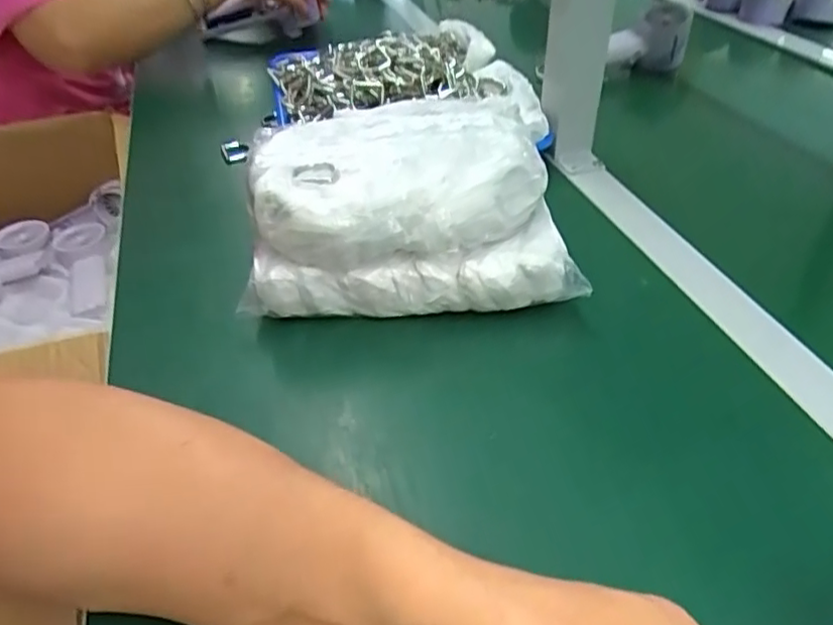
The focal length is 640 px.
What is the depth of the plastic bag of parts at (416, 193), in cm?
48.9
